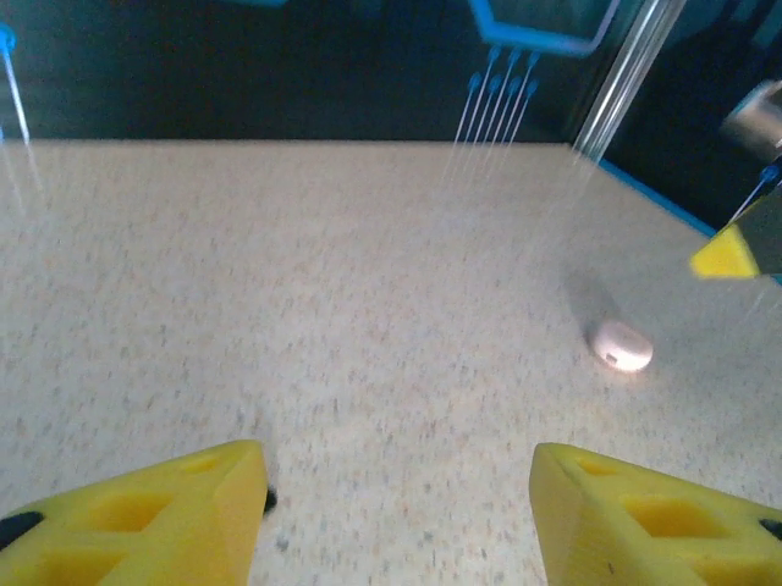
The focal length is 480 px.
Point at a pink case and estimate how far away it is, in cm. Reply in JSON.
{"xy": [621, 346], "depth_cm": 36.8}
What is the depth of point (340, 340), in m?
0.329
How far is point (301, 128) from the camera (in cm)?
55.5
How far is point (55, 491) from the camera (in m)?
0.214
